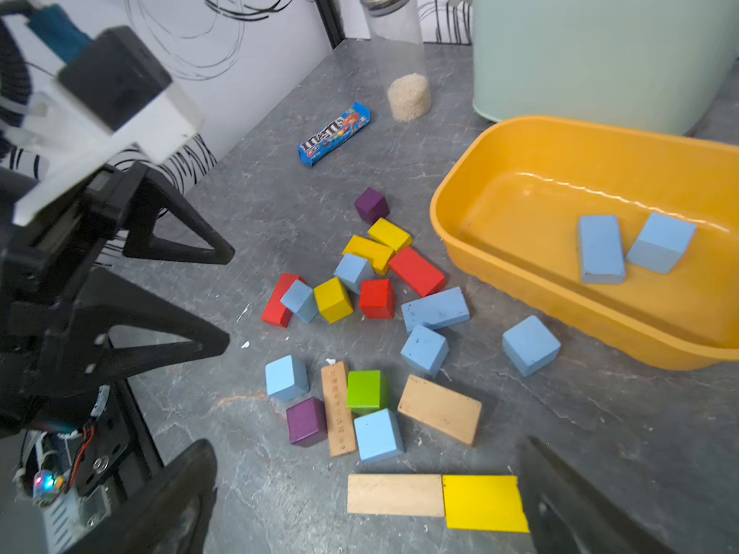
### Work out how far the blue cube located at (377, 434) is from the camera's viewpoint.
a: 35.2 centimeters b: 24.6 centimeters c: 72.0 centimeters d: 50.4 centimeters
b

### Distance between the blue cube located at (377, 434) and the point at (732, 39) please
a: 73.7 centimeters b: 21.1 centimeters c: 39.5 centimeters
c

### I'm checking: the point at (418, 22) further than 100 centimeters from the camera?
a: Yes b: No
b

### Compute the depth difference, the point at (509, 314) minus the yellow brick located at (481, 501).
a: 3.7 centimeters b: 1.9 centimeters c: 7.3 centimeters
c

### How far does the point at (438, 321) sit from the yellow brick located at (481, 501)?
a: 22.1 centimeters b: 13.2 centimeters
b

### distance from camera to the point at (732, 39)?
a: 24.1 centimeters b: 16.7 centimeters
a

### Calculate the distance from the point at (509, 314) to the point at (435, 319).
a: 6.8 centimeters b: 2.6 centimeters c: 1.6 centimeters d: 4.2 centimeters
a

